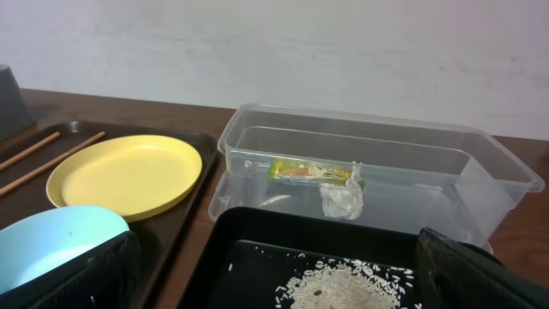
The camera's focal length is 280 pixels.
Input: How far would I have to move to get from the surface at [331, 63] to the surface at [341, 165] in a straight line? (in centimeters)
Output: 33.4 centimeters
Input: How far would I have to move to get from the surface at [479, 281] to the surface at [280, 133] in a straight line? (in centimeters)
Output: 32.9 centimeters
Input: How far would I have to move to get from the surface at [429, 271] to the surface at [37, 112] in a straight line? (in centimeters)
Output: 69.7 centimeters
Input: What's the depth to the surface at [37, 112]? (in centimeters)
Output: 54.3 centimeters
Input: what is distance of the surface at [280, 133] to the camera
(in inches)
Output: 15.1 inches
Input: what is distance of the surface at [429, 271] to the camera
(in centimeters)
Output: 7.9 centimeters
